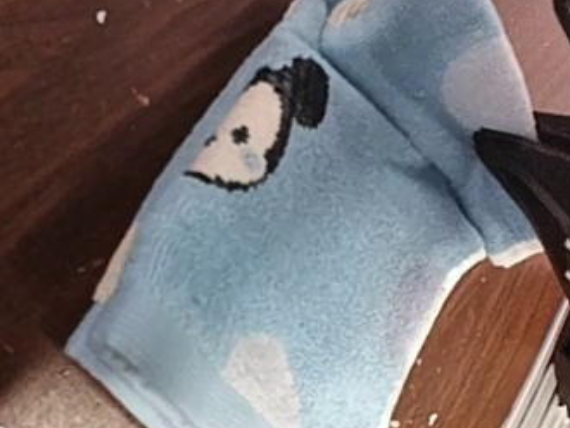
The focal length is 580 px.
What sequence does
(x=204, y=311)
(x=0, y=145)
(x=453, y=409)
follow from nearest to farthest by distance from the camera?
(x=0, y=145)
(x=204, y=311)
(x=453, y=409)

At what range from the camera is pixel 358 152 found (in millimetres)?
192

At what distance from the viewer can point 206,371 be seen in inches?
5.75

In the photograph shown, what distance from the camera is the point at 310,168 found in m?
0.177

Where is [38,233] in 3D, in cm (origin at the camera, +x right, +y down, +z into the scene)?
(-5.8, 0.4, 12.9)

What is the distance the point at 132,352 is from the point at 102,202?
0.039 m

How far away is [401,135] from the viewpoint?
0.670 ft

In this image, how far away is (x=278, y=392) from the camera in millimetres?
162

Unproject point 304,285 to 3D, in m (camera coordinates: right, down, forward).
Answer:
(0.006, 0.021, 0.171)

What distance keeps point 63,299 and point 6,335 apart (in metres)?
0.017

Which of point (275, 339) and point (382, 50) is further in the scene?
point (382, 50)

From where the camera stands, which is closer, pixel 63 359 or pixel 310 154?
pixel 63 359

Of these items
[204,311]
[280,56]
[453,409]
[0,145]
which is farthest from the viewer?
[453,409]

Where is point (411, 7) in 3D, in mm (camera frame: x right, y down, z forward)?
(42, -66, 176)

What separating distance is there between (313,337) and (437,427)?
123mm

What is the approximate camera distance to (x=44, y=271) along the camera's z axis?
0.424ft

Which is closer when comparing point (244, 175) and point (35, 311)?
point (35, 311)

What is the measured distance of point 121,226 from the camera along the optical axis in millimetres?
145

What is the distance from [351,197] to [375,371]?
59mm

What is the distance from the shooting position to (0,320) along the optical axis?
121mm

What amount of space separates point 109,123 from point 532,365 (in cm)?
31.2

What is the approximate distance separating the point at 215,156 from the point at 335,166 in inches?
1.76

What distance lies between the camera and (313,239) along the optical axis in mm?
175
